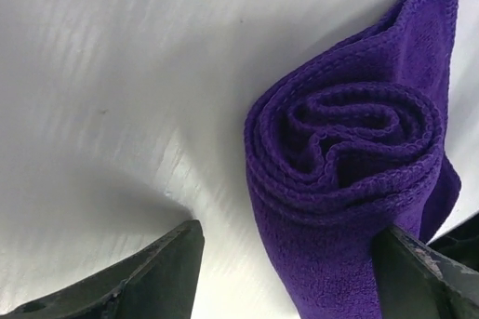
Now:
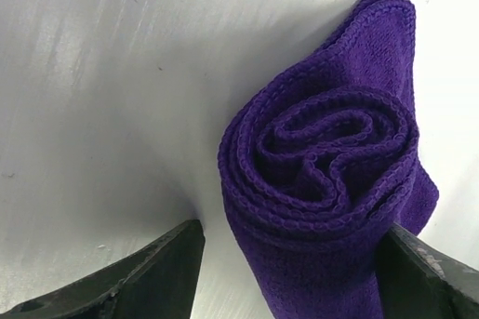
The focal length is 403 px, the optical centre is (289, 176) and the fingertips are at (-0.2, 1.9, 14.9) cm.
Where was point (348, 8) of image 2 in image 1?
out of view
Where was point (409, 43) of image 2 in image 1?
[450, 32]
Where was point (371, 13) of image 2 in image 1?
out of view
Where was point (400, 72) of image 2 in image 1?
[439, 60]
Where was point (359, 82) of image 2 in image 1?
[401, 67]
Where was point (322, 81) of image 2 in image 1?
[367, 67]
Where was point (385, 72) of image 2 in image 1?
[426, 58]
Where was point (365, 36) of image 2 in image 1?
[412, 22]
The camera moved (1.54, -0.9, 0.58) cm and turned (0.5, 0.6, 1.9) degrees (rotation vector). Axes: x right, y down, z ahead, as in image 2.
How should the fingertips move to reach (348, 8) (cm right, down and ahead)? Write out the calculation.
In image 1: out of view, so can't triangulate
Depth by eye ≈ 14.8 cm
Right of the camera = (x − centre x) × depth / focal length = (348 − 289) × 14.8 / 403 = 2.2 cm
Down from the camera = (y − centre y) × depth / focal length = (8 − 176) × 14.8 / 403 = -6.2 cm
Offset = (right, down, depth) − fingertips = (2.2, -6.2, 14.8) − (-0.2, 1.9, 14.9) = (2.4, -8.1, -0.1) cm
Between the fingers? no
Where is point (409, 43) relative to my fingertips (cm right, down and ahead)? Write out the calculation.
In image 1: (450, 32)
Lens distortion: small
Corrected for the turn = (450, 32) rotated by (-0.5, -0.6, -1.9) degrees = (440, 31)
Parallax in x = 440 − 409 = 31 px
Pixels from centre = 440 − 289 = 151 px
Depth = (focal length × move right − pixels from centre × move ahead) / parallax = (403 × 1.54 − 151 × 0.58) / 31 = (620.62 − 87.58) / 31 = 533.04 / 31 = 17.2 cm
Right of the camera = (x − centre x) × depth / focal length = (409 − 289) × 17.2 / 403 = 5.1 cm
Down from the camera = (y − centre y) × depth / focal length = (43 − 176) × 17.2 / 403 = -5.7 cm
Offset = (right, down, depth) − fingertips = (5.1, -5.7, 17.2) − (-0.2, 1.9, 14.9) = (5.3, -7.6, 2.3) cm
Between the fingers? no
